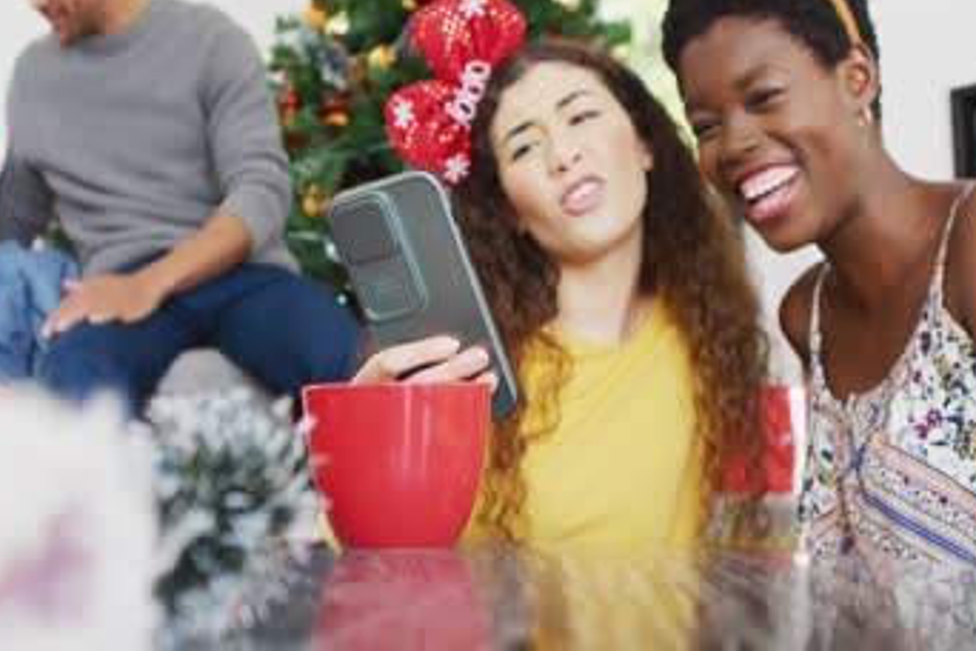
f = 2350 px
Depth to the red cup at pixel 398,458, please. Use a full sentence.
The distance from the camera to the red cup at pixel 398,458 is 1.47 m.
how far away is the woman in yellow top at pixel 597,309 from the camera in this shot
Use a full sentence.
The distance between the lens and the woman in yellow top at pixel 597,309 is 1.96 m.
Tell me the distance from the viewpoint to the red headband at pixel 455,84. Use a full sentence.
Measured from the camera, the red headband at pixel 455,84 is 2.09 m away.
